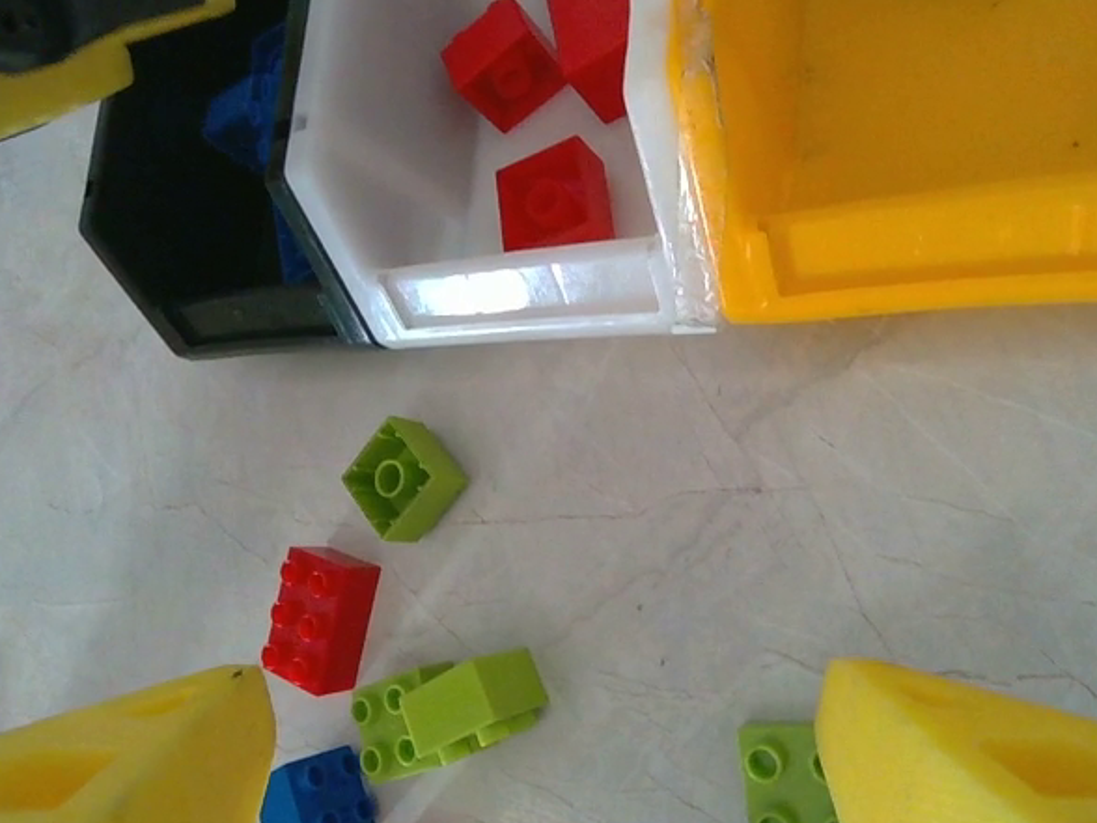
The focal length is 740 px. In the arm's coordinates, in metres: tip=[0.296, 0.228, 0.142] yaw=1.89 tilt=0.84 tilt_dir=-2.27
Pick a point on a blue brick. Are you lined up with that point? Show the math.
Blue brick: at (318, 809)
Going straight down, the gripper lands at: (778, 640)
Error right in the image ~ -0.153 m
Error up in the image ~ -0.058 m
Image right, in the arm's axes = (cos(yaw), sin(yaw)) = (cos(1.89), sin(1.89)) = (-0.314, 0.949)
Image up, in the arm's axes = (-sin(yaw), cos(yaw)) = (-0.949, -0.314)
Move = error right * image right + error up * image up = -0.153 * (-0.314, 0.949) + (-0.058) * (-0.949, -0.314) = (0.103, -0.127) m
Target = tip + move = (0.296, 0.228) + (0.103, -0.127) = (0.399, 0.101) m
Distance to move = sqrt(0.103**2 + (-0.127)**2) = 0.164 m
Lined up (within 0.02 m)? 0.164 >= 0.02, so no
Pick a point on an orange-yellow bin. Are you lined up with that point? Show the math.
Orange-yellow bin: at (909, 140)
Going straight down, the gripper lands at: (778, 640)
Error right in the image ~ 0.049 m
Error up in the image ~ 0.132 m
Image right, in the arm's axes = (cos(yaw), sin(yaw)) = (cos(1.89), sin(1.89)) = (-0.314, 0.949)
Image up, in the arm's axes = (-sin(yaw), cos(yaw)) = (-0.949, -0.314)
Move = error right * image right + error up * image up = 0.049 * (-0.314, 0.949) + 0.132 * (-0.949, -0.314) = (-0.141, 0.005) m
Target = tip + move = (0.296, 0.228) + (-0.141, 0.005) = (0.155, 0.233) m
Distance to move = sqrt((-0.141)**2 + 0.005**2) = 0.141 m
Lined up (within 0.02 m)? 0.141 >= 0.02, so no
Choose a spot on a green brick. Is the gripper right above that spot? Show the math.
Green brick: at (403, 478)
Going straight down, the gripper lands at: (778, 640)
Error right in the image ~ -0.116 m
Error up in the image ~ 0.052 m
Image right, in the arm's axes = (cos(yaw), sin(yaw)) = (cos(1.89), sin(1.89)) = (-0.314, 0.949)
Image up, in the arm's axes = (-sin(yaw), cos(yaw)) = (-0.949, -0.314)
Move = error right * image right + error up * image up = -0.116 * (-0.314, 0.949) + 0.052 * (-0.949, -0.314) = (-0.013, -0.126) m
Target = tip + move = (0.296, 0.228) + (-0.013, -0.126) = (0.283, 0.102) m
Distance to move = sqrt((-0.013)**2 + (-0.126)**2) = 0.127 m
Lined up (within 0.02 m)? 0.127 >= 0.02, so no
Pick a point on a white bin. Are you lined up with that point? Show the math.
White bin: at (392, 161)
Going straight down, the gripper lands at: (778, 640)
Error right in the image ~ -0.100 m
Error up in the image ~ 0.153 m
Image right, in the arm's axes = (cos(yaw), sin(yaw)) = (cos(1.89), sin(1.89)) = (-0.314, 0.949)
Image up, in the arm's axes = (-sin(yaw), cos(yaw)) = (-0.949, -0.314)
Move = error right * image right + error up * image up = -0.100 * (-0.314, 0.949) + 0.153 * (-0.949, -0.314) = (-0.114, -0.143) m
Target = tip + move = (0.296, 0.228) + (-0.114, -0.143) = (0.182, 0.085) m
Distance to move = sqrt((-0.114)**2 + (-0.143)**2) = 0.183 m
Lined up (within 0.02 m)? 0.183 >= 0.02, so no
